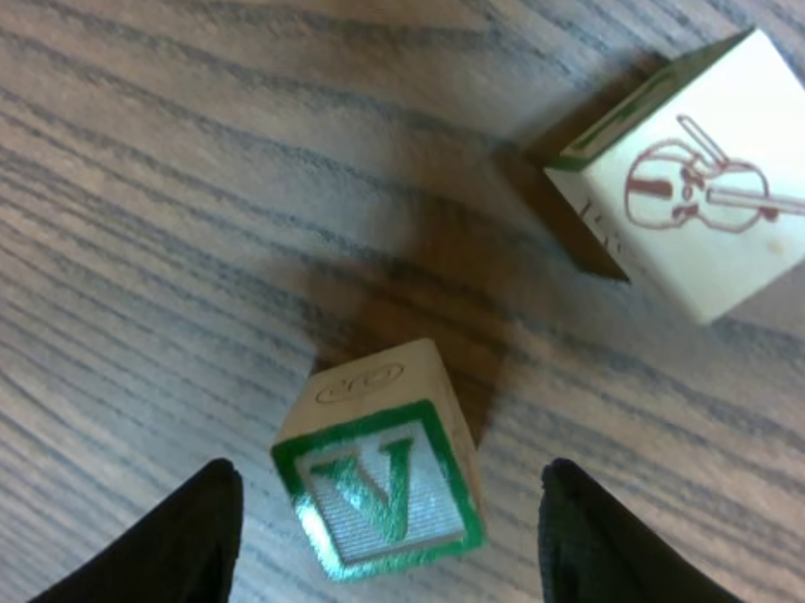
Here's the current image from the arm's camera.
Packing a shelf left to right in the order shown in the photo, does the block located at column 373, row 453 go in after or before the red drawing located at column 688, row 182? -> before
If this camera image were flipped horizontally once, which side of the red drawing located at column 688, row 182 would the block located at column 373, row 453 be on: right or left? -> right
